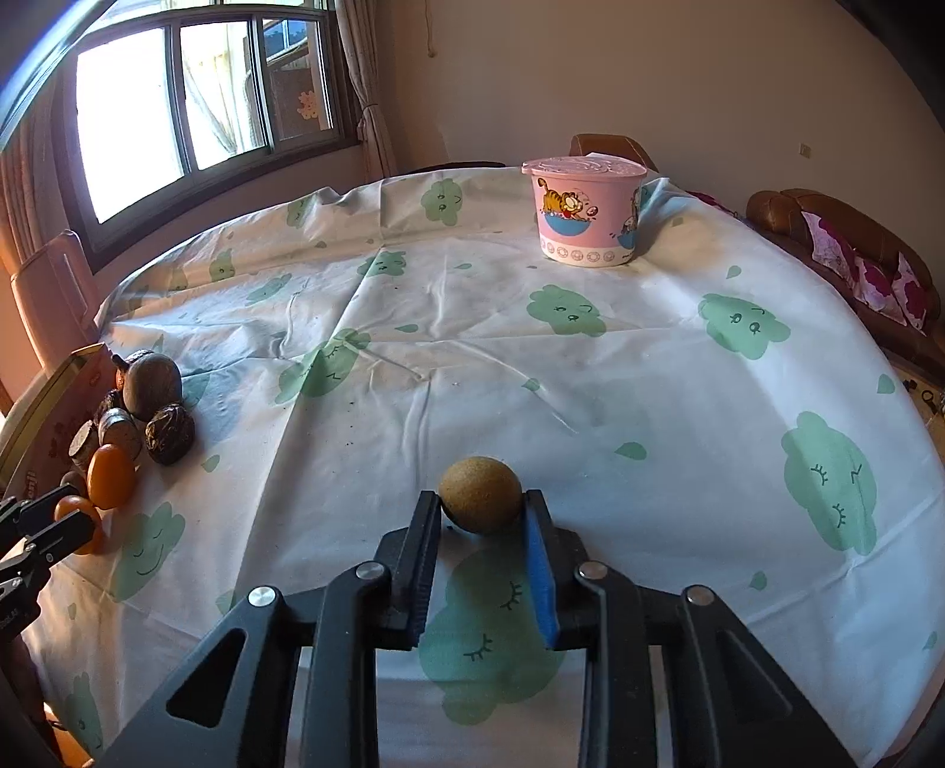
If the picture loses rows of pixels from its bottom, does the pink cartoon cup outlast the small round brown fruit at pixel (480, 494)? Yes
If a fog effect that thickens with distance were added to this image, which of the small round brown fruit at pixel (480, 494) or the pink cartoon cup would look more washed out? The pink cartoon cup
